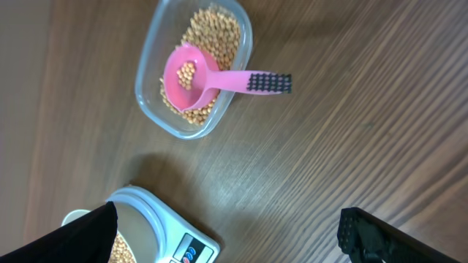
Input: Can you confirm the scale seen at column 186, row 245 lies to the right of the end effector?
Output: no
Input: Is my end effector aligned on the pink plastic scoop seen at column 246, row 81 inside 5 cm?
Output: yes
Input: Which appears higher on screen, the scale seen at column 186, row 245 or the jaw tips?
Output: the jaw tips
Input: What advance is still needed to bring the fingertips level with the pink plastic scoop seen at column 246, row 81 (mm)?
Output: 152
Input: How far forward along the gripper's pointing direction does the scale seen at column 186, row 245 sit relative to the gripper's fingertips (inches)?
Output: 8.0
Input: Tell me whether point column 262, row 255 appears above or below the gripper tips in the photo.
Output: below
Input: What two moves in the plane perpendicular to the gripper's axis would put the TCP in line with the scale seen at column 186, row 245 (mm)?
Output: 76 left and 262 down
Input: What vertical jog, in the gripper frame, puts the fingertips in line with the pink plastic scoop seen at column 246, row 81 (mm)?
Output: 21 up
